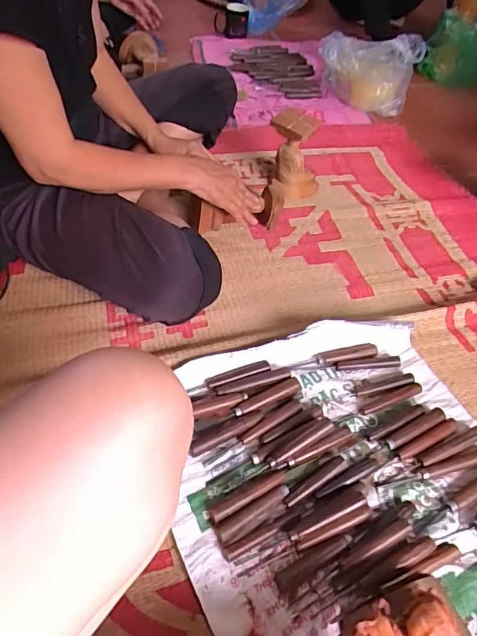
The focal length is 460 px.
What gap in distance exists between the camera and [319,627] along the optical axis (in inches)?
20.68

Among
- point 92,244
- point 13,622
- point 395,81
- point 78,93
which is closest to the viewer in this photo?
point 13,622

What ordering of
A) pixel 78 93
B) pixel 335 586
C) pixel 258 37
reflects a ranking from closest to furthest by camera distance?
pixel 335 586 → pixel 78 93 → pixel 258 37

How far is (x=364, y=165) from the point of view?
1.204 metres

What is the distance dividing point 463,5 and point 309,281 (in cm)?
122.6

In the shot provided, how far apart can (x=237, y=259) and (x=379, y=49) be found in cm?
89.8

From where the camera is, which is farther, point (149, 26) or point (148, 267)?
point (149, 26)

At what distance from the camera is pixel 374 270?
93.6cm

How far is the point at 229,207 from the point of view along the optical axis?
87.4cm

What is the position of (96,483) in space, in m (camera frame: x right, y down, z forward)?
(-0.090, 0.105, 0.295)

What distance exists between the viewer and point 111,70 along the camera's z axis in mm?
907

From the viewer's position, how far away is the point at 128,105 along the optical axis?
2.953 ft

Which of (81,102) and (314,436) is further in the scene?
(81,102)

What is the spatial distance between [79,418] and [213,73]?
96.3 cm

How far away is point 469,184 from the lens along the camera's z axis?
47.55 inches

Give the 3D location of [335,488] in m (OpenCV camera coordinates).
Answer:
(0.131, 0.228, 0.623)

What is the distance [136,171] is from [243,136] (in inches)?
24.62

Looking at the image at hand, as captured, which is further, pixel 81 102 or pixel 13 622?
pixel 81 102

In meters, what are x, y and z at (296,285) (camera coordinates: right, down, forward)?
(0.112, -0.063, 0.896)

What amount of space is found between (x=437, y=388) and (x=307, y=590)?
0.377 metres

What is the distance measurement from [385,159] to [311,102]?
0.337m

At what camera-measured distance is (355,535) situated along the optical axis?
23.17 inches

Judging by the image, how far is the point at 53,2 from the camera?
0.619 metres
